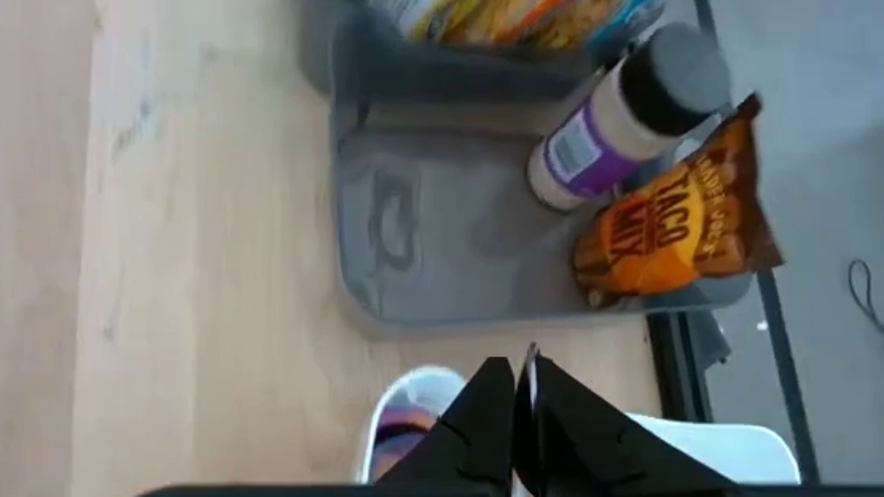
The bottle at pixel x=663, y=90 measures 4 cm across.
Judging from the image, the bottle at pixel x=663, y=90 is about 12 cm long.
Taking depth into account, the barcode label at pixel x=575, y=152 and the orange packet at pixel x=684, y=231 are 7 cm apart.
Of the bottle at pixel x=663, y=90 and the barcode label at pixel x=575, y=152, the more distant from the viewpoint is the barcode label.
